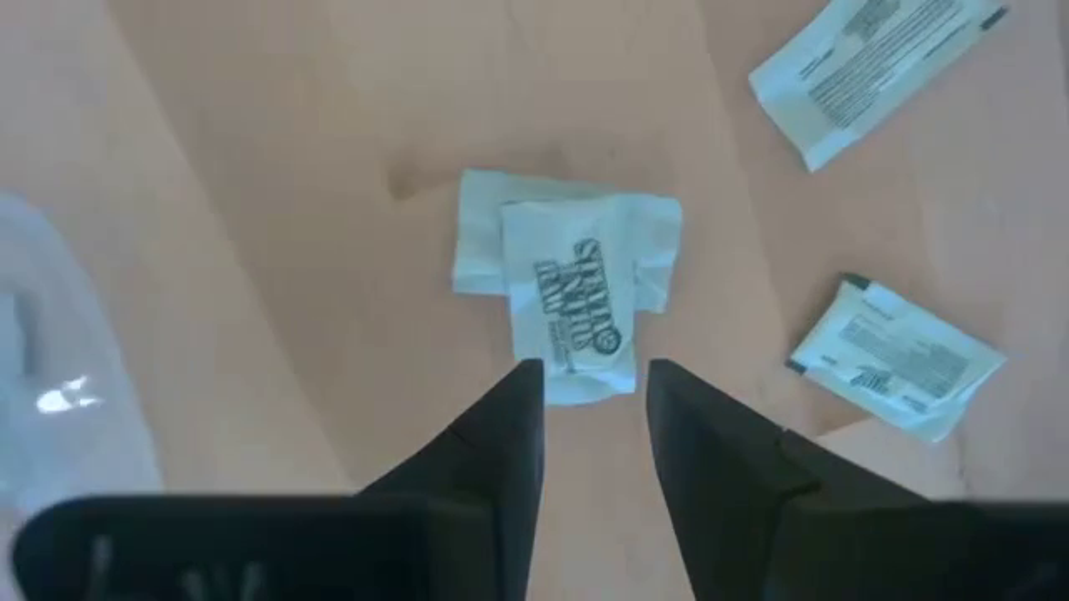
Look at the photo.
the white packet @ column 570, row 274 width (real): 3.4 cm.
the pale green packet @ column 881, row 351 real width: 3.4 cm.
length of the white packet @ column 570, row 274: 5.7 cm.
